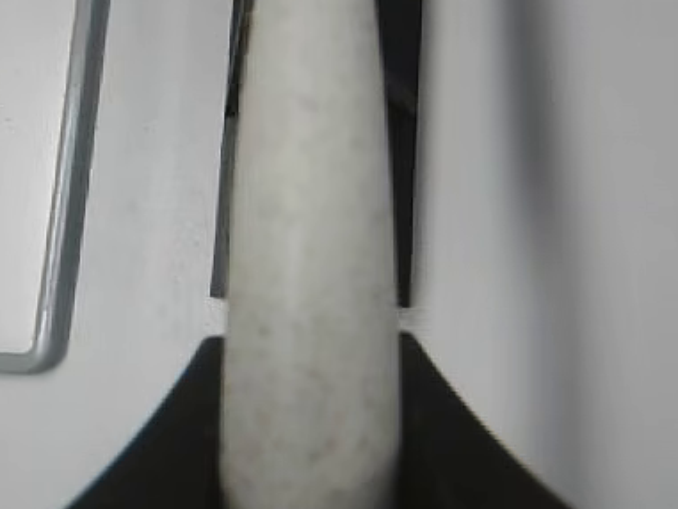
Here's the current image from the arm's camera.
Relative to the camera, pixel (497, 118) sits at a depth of 345mm.
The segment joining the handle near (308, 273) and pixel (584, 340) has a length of 266mm.
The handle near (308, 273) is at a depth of 86mm.
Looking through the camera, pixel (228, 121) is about 350mm away.
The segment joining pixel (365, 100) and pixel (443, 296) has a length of 250mm.
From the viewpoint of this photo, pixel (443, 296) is 338mm away.
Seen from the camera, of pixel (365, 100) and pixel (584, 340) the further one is pixel (584, 340).
